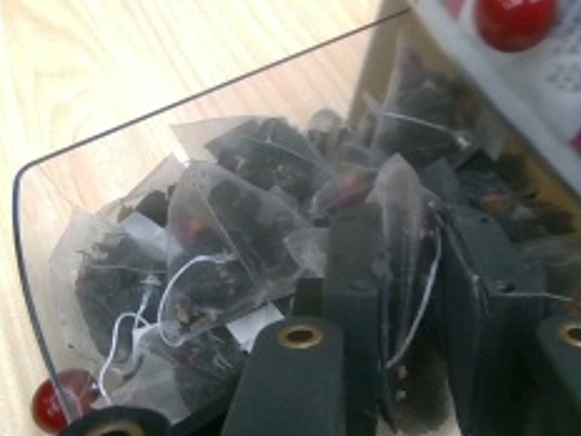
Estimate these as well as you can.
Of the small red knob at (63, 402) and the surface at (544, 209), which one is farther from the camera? surface at (544, 209)
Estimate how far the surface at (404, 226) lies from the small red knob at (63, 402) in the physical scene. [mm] 102
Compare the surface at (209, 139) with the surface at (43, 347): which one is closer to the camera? surface at (43, 347)
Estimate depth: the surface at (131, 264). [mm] 177
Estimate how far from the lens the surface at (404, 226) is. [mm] 101
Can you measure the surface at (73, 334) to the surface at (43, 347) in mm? 16
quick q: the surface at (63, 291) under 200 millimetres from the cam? Yes.
